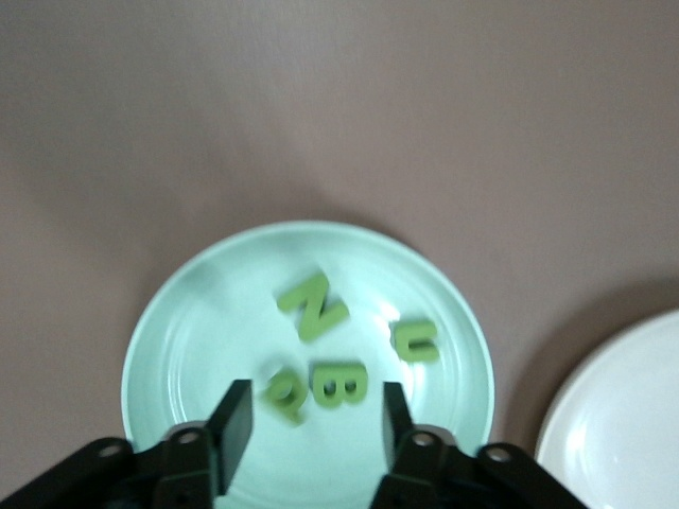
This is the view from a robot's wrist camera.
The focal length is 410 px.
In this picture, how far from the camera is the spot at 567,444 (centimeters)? I'd estimate 24.6 cm.
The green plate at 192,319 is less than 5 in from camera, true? No.
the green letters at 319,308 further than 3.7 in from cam Yes.
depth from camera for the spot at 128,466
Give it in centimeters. Looks like 10.7 cm.
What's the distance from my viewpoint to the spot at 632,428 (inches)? 9.9 in.
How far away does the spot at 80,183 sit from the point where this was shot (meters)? Its depth is about 0.220 m.
